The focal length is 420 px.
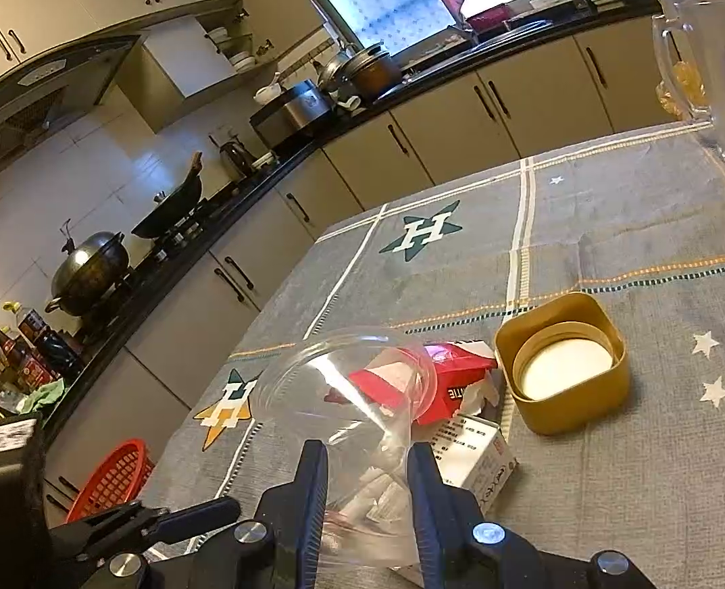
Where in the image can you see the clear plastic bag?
(351, 413)

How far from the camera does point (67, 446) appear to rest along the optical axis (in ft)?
2.37

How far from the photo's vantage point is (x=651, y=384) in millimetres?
167

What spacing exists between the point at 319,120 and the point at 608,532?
178.1 cm

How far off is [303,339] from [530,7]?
6.040 ft

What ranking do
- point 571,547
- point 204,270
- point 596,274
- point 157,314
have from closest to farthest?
point 571,547, point 596,274, point 157,314, point 204,270

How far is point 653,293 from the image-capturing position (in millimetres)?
209

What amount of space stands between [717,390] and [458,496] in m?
0.16

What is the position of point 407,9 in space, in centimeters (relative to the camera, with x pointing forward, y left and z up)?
(173.5, -22.4, 146.1)

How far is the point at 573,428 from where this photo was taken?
0.18 metres

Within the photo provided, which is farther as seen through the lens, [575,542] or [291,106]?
[291,106]

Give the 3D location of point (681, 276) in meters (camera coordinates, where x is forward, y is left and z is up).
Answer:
(0.202, -0.198, 0.018)

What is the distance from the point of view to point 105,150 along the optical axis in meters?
1.44

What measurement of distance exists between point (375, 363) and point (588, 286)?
0.17 meters

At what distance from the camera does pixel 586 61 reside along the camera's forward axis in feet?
3.39

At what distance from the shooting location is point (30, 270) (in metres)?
1.12

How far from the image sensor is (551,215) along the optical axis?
33.9cm

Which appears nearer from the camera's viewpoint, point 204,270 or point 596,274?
point 596,274
